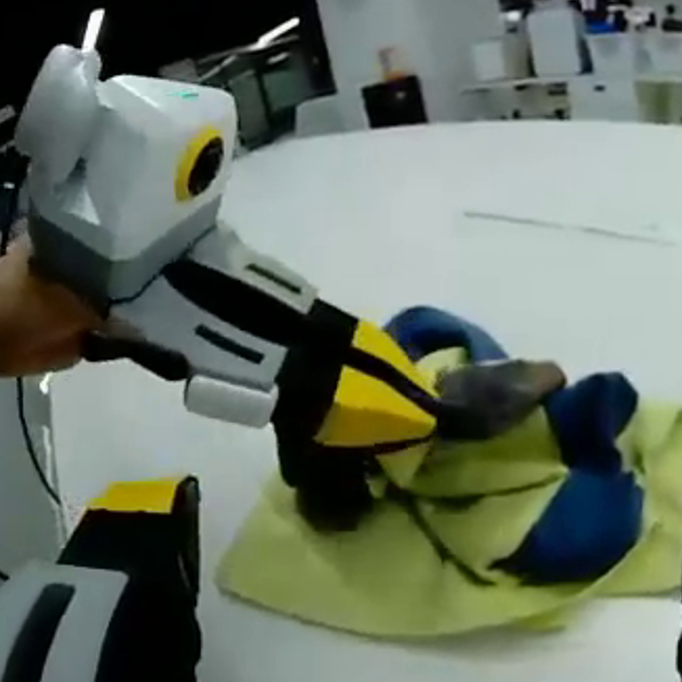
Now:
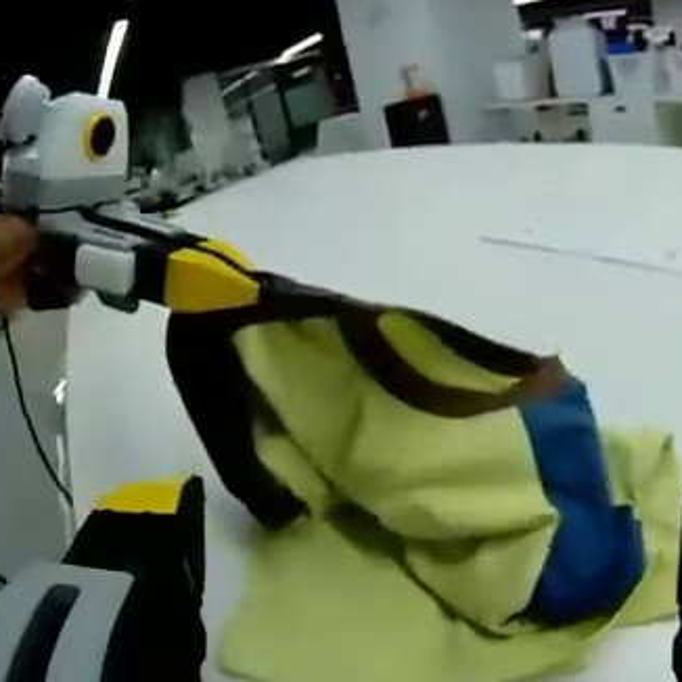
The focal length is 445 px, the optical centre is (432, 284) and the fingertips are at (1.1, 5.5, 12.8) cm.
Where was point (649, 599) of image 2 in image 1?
[647, 565]
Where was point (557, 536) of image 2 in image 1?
[554, 498]
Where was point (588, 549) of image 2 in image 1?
[589, 511]
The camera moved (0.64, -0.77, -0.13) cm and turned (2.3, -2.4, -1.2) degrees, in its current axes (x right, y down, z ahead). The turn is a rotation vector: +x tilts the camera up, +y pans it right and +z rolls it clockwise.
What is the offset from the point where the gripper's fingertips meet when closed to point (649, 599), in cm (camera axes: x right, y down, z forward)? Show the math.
In image 1: (647, 565)
Lens distortion: too large to triangulate
Depth ≈ 14.7 cm
Right of the camera ≈ 9.9 cm
Down from the camera ≈ 14.4 cm
From the fingertips = (right, down, depth) − fingertips = (9.9, 14.4, 14.7) − (1.1, 5.5, 12.8) = (8.8, 8.9, 1.9) cm
Would closing now pinch that exact spot? no
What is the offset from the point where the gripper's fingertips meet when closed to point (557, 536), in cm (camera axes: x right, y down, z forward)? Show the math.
In image 1: (554, 498)
Lens distortion: too large to triangulate
Depth ≈ 15.8 cm
Right of the camera ≈ 5.2 cm
Down from the camera ≈ 10.5 cm
From the fingertips = (right, down, depth) − fingertips = (5.2, 10.5, 15.8) − (1.1, 5.5, 12.8) = (4.1, 5.0, 3.0) cm
Would closing now pinch that exact spot? no
